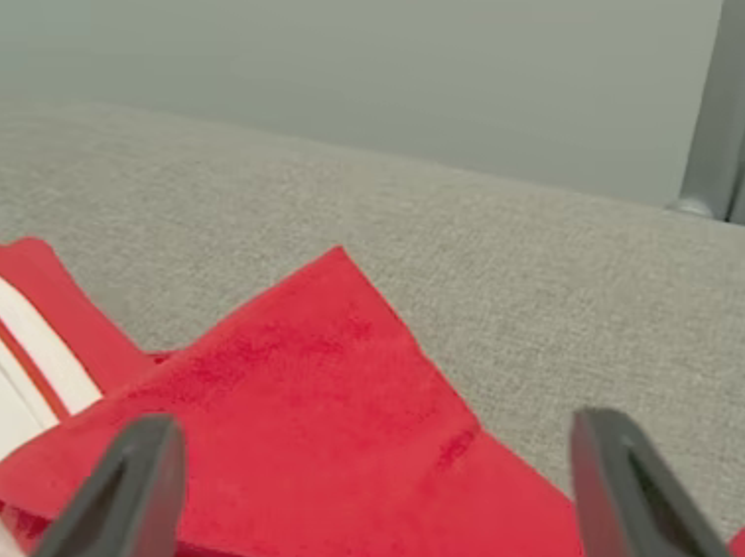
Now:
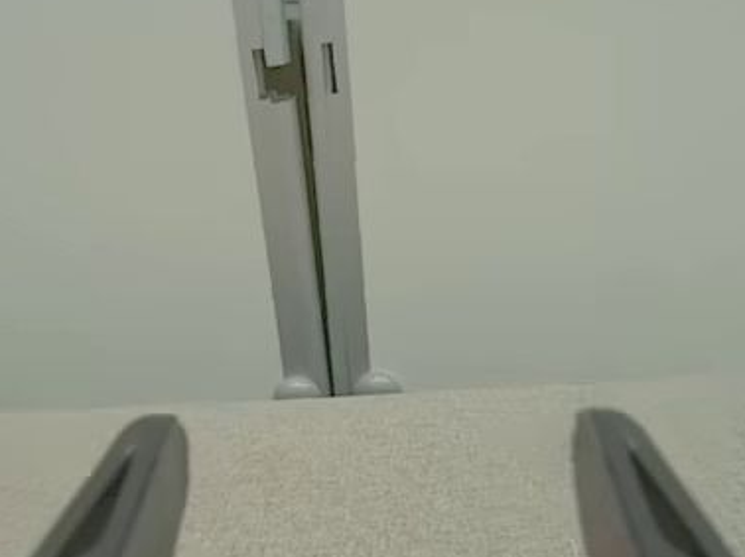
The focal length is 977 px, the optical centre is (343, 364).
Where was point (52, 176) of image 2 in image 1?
out of view
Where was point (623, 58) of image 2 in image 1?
out of view
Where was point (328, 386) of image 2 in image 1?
[725, 212]
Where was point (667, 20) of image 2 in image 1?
out of view
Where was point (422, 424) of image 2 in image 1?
out of view
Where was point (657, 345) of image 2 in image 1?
out of view
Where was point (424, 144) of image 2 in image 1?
out of view
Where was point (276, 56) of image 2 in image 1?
out of view
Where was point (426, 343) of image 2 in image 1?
out of view
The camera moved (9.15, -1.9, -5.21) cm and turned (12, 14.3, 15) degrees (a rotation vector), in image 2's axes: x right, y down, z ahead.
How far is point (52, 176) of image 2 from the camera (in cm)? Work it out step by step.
In image 1: out of view, so can't triangulate
Depth ≈ 74.5 cm
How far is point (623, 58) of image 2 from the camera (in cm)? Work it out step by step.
In image 1: out of view, so can't triangulate
Depth ≈ 67.5 cm
